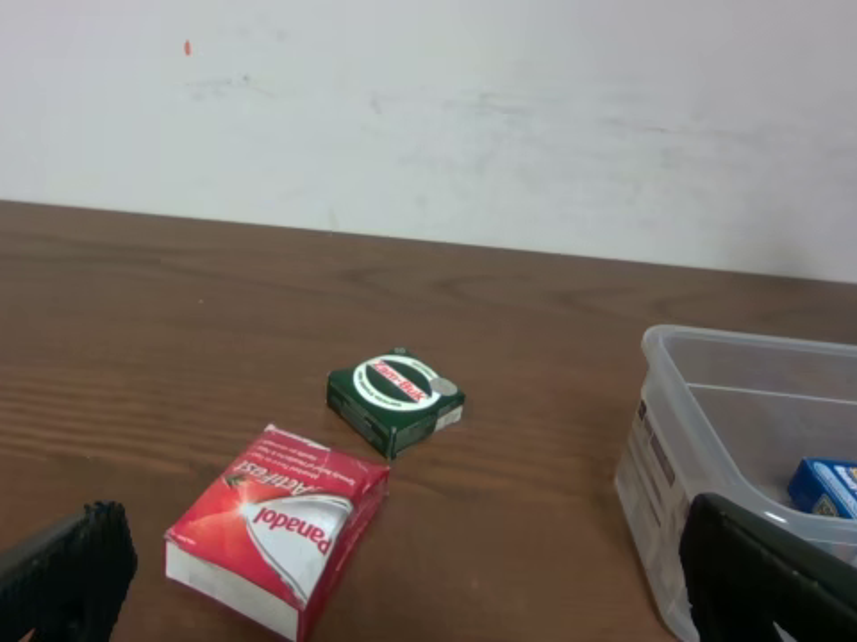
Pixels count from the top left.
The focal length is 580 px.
Test item: indicate whether the red box at column 265, row 537 is located left or right of the gripper. Return JSON. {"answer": "left"}
Check whether the dark green Zam-Buk ointment box at column 395, row 400 sits less than 12cm away from the jaw tips. Return JSON. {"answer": false}
What's the along-axis gap between the gripper tips and the red box at column 265, row 537? (Unit: cm) Return JSON. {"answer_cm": 11.0}
Which way in the onboard image, up or down, gets the tool pointing at the red box at column 265, row 537? Return JSON. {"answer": "down"}
